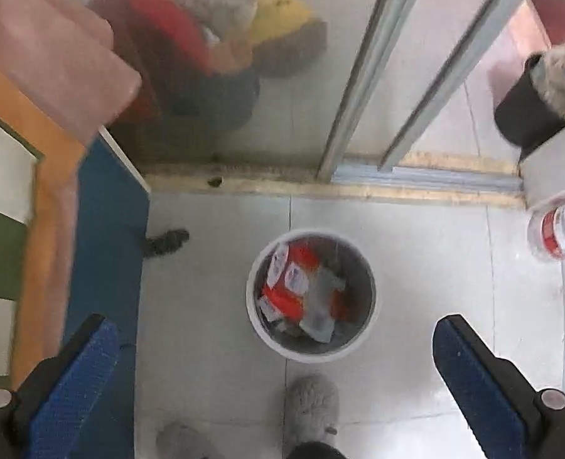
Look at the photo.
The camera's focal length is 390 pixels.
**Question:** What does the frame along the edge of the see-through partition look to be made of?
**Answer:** Silvery metal, possibly aluminium

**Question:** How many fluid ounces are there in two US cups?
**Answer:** Two US cups hold 16 US fluid ounces.

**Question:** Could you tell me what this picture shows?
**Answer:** It is a view looking down at a pale tiled floor, where an open white bin holding some litter sits in front of a glass partition, with the gripper's fingers at both sides.

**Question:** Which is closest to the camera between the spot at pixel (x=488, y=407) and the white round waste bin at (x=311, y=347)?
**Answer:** The spot at pixel (x=488, y=407) is the nearer one.

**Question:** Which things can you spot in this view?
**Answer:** I can see a round white bin with red and whitish wrappers in it, a tiled floor, a glass partition, a dark container, a red and white container, a blue panel and grey footwear.

